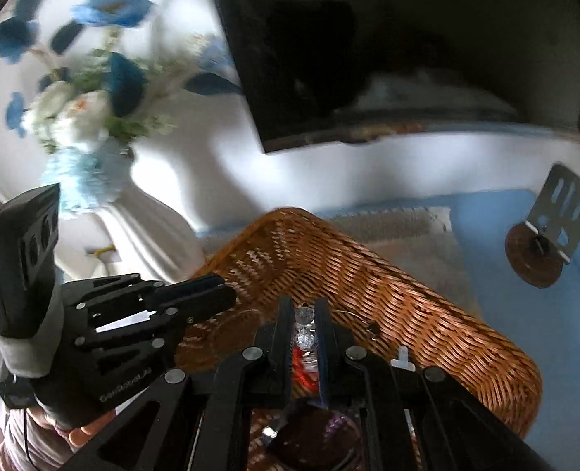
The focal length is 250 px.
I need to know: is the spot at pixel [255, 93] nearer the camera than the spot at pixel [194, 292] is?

Yes.

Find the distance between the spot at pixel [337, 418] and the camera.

14.7 centimetres.

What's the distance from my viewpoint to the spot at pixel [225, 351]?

21.9 centimetres.

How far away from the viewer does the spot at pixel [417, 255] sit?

24.3 centimetres.

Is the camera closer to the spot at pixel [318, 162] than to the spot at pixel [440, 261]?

No.

